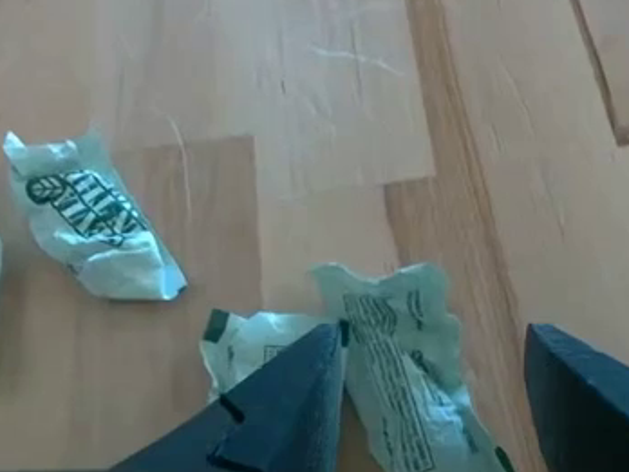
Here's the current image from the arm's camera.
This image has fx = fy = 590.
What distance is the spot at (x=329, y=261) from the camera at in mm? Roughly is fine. 134
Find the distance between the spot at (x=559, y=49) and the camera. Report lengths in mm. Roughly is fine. 146
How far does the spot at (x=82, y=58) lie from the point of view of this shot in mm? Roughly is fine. 173
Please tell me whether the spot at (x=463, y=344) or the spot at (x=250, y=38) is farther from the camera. spot at (x=250, y=38)
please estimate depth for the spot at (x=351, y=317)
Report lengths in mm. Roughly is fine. 122
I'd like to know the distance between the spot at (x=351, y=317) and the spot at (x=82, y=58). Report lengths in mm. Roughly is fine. 109
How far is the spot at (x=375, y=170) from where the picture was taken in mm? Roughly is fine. 141
